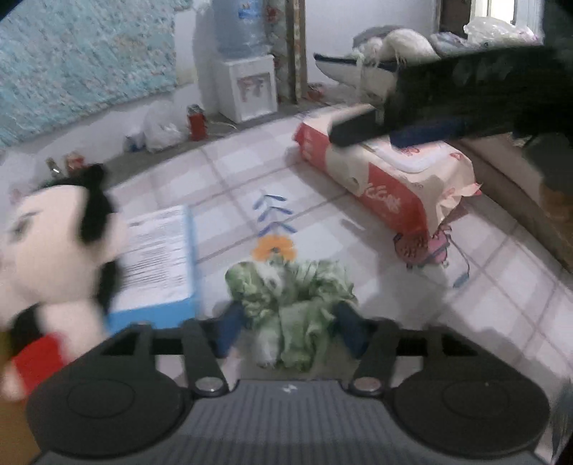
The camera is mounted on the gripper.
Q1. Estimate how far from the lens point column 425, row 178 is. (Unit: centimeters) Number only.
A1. 19.7

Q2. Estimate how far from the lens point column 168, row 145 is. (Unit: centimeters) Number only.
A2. 117.7

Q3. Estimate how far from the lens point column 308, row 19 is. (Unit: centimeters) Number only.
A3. 118.8

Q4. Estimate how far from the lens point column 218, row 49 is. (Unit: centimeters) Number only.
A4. 108.1

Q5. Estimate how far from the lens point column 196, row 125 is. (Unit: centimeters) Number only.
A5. 114.7

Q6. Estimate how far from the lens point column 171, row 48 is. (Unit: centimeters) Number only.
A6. 98.6

